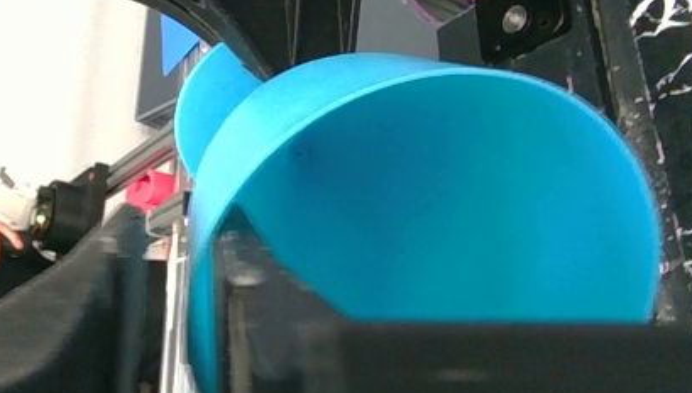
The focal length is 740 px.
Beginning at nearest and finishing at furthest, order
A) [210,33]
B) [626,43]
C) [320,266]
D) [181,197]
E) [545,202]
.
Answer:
[545,202] < [320,266] < [210,33] < [626,43] < [181,197]

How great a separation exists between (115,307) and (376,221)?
112 mm

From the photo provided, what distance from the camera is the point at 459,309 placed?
0.183 meters

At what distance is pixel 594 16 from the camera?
0.505 m

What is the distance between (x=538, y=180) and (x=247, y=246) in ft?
0.256

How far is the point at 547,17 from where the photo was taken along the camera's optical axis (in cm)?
52.7

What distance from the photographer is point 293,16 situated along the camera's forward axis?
0.265m

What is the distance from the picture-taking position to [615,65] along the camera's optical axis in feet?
1.591

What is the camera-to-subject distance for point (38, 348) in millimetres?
71

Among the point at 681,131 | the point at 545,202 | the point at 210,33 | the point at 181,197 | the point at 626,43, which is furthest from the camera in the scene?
the point at 181,197

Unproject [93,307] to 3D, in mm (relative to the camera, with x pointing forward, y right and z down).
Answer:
(86, -30, 13)

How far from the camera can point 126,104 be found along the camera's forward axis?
7.685 feet

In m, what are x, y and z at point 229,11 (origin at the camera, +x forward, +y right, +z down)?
(0.254, -0.042, -0.066)

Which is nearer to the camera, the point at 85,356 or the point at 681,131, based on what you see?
the point at 85,356

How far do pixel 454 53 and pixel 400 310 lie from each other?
17.07 inches

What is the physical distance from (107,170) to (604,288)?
101.8cm

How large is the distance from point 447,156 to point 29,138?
2.209 meters

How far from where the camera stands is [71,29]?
228.1 centimetres

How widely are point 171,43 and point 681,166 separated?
75.7cm

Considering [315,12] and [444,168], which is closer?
[444,168]

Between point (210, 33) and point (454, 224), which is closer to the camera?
point (454, 224)

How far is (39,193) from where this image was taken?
106.2 centimetres

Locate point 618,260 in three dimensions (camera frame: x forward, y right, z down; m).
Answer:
(0.157, 0.052, 0.012)
